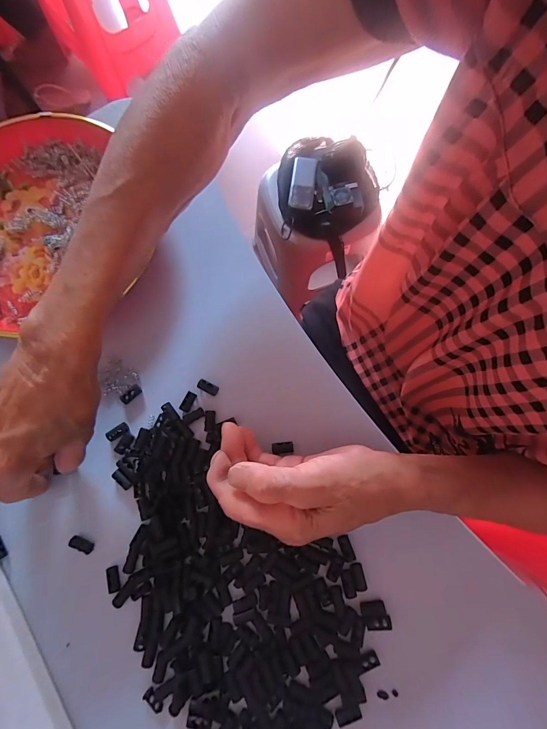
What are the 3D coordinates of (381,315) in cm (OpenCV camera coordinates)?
(12.2, -5.5, 38.2)

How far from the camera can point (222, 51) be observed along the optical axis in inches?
8.17

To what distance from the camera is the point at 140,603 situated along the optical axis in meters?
0.267

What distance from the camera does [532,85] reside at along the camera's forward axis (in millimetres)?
164

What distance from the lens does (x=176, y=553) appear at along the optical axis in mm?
267

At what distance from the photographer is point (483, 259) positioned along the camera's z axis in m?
0.221

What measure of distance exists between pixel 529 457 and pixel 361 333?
20.6cm

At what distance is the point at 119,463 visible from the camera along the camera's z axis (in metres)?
0.287

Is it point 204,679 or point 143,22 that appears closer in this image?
point 204,679

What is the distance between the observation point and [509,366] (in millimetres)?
226

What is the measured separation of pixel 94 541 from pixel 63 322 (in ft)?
0.610

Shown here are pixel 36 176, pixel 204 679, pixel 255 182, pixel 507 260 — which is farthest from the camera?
pixel 255 182

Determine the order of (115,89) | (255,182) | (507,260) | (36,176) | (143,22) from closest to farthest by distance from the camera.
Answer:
(507,260)
(36,176)
(255,182)
(143,22)
(115,89)

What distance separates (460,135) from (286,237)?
0.606 metres

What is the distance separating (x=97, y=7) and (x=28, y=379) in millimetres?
1924

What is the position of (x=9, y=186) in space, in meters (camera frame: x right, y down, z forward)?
(-0.268, -0.180, 0.344)

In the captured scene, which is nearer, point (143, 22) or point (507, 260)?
point (507, 260)

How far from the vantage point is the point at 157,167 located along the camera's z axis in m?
0.223

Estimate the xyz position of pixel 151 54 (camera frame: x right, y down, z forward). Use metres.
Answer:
(-0.438, -1.116, 1.223)

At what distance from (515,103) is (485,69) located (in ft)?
0.076

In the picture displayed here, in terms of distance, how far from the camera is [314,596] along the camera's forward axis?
0.261m

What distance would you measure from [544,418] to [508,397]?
24 mm

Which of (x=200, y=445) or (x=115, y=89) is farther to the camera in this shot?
(x=115, y=89)
